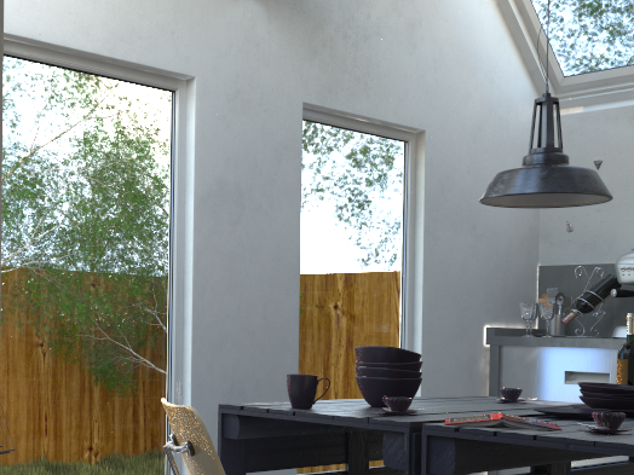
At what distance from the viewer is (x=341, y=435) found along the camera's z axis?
4063mm

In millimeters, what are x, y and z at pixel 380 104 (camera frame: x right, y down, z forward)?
(312, -662, 5600)

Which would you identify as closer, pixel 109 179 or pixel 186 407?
pixel 186 407

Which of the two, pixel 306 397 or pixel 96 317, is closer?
pixel 306 397

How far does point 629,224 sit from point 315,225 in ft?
6.75

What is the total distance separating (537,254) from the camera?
265 inches

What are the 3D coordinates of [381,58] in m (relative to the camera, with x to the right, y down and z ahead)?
(0.32, -0.89, 5.62)

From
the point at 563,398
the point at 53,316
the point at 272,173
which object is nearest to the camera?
the point at 53,316

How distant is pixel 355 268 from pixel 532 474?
2095 millimetres

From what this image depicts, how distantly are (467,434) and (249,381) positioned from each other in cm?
194

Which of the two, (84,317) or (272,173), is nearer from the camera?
(84,317)

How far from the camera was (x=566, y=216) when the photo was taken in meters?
6.65

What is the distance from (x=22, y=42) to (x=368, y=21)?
2.08m

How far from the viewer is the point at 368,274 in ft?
18.3

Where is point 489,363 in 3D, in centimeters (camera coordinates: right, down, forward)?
(96, 72, 628)

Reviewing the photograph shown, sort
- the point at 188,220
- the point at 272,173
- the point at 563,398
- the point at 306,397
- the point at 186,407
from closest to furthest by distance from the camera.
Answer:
1. the point at 186,407
2. the point at 306,397
3. the point at 188,220
4. the point at 272,173
5. the point at 563,398

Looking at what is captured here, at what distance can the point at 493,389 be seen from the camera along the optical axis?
244 inches

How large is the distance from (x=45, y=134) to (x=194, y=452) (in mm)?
1585

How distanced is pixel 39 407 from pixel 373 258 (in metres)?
2.20

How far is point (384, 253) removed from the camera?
5696 millimetres

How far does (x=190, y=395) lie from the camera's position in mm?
4488

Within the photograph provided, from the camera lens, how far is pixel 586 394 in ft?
12.2

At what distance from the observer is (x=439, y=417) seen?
336 centimetres
